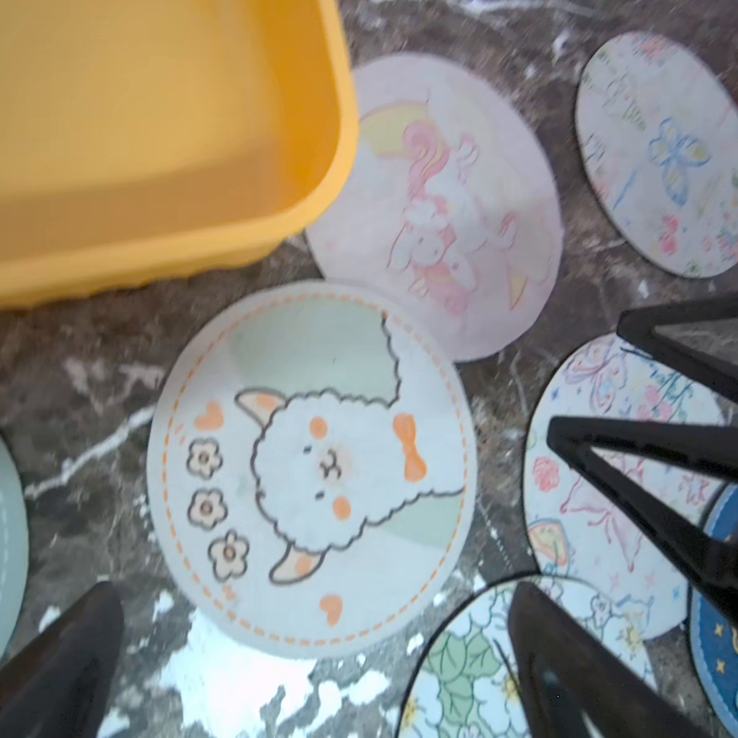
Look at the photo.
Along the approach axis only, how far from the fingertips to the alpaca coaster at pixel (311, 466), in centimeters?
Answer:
about 11.0cm
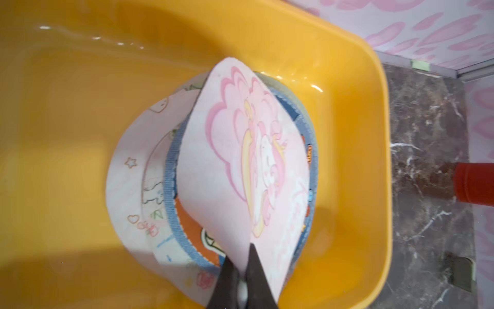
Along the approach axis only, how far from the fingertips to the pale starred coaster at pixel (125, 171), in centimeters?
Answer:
about 5.6cm
